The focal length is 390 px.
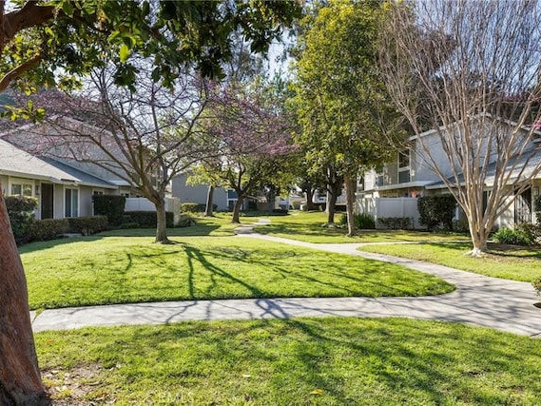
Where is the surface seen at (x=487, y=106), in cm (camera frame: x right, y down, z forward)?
(646, -289, 1159)

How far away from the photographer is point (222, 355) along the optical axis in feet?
13.5

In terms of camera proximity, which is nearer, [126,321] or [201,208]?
[126,321]

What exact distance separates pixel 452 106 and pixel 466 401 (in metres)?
10.8

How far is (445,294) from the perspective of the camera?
7.39 metres

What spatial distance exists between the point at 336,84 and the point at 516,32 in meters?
8.21

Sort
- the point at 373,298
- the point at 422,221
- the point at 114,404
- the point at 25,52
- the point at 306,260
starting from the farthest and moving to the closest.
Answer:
the point at 422,221 → the point at 306,260 → the point at 373,298 → the point at 25,52 → the point at 114,404

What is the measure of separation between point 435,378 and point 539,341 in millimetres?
2059

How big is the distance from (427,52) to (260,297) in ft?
31.4

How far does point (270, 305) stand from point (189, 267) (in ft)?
11.0

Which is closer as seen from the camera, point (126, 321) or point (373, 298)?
point (126, 321)

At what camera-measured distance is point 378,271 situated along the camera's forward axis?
9.35 metres

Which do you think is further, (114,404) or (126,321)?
(126,321)

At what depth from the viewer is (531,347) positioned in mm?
4473

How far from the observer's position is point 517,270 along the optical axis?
31.6 feet

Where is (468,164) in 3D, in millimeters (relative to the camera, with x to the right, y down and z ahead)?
(6207, -1222, 12203)

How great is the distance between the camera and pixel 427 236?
62.9 feet

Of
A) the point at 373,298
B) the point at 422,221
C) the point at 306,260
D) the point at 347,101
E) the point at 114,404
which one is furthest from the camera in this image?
the point at 422,221

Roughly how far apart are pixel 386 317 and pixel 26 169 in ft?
52.8

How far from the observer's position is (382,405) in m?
3.14

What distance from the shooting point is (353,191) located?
23.0 meters

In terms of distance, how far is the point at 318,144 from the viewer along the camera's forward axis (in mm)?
19429

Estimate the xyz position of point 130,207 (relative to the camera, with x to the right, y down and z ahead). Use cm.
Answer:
(-896, 31, 2503)
